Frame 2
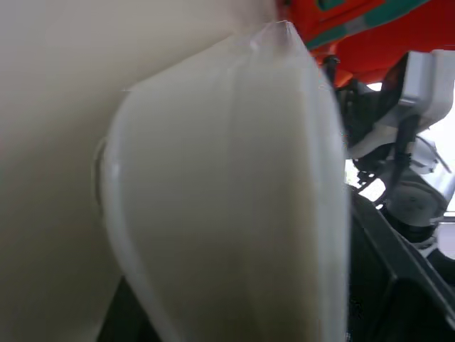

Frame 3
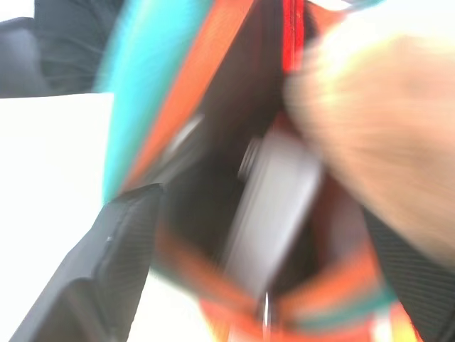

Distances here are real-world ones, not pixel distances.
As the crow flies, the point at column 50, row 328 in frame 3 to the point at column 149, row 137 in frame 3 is 51 mm.
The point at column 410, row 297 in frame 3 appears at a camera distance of 69 mm.
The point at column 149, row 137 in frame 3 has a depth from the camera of 81 mm.
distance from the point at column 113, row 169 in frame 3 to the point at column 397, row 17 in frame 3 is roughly 80 mm
